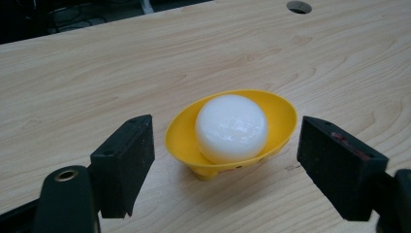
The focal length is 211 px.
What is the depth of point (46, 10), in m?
1.281
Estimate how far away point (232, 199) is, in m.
0.209
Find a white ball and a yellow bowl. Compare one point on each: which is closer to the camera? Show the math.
White ball: pixel (232, 127), depth ≈ 18.0 cm
Yellow bowl: pixel (279, 117), depth ≈ 21.4 cm
Compare the depths: 18.0 < 21.4
Closer: white ball
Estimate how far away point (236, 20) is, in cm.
38.1
